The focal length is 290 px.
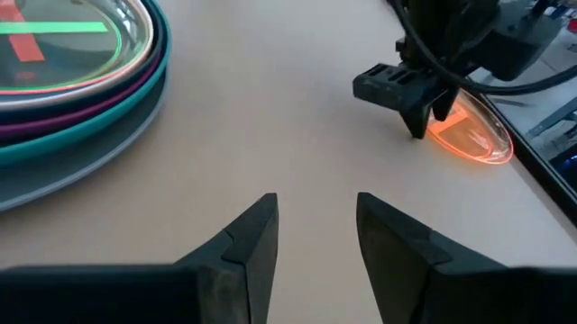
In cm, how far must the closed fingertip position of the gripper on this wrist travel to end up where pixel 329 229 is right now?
11.4

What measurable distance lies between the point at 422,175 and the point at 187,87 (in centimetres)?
24.0

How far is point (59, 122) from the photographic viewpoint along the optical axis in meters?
0.165

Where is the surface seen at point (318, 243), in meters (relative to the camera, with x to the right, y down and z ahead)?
(0.021, 0.056, 0.207)

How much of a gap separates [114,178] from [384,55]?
39.9 centimetres

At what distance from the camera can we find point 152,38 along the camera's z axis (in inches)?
8.56

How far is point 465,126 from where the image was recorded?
1.249 feet

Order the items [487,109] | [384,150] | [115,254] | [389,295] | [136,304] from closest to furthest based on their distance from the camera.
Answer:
[136,304] → [389,295] → [115,254] → [384,150] → [487,109]

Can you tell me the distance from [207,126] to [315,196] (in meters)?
0.104

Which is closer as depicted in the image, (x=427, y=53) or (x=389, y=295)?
(x=389, y=295)

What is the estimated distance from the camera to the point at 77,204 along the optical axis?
172 mm

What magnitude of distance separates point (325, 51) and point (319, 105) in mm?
117

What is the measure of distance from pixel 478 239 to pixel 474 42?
0.173m

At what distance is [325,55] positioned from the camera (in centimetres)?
37.9

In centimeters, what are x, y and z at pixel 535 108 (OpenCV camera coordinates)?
(284.5, -63.6, 334.4)

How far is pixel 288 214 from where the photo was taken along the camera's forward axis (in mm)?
214

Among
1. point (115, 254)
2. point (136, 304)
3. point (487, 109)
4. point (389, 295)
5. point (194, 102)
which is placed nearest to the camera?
point (136, 304)

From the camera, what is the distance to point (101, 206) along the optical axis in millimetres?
176

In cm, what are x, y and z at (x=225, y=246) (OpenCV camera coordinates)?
(-1.4, 1.9, 6.6)

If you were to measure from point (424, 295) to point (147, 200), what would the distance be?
0.563 ft

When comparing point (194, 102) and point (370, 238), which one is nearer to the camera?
point (370, 238)

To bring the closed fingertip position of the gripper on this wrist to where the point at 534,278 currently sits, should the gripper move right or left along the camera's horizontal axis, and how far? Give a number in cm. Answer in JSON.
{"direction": "right", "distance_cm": 2.2}

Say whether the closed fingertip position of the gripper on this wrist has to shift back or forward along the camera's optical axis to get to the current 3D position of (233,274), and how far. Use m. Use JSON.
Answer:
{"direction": "back", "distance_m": 0.057}

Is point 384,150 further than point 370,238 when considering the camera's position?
Yes

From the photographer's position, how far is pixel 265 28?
0.371 meters

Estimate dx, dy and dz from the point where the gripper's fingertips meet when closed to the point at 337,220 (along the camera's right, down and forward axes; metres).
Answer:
(0.027, 0.025, 0.116)

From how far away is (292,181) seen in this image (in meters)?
0.234
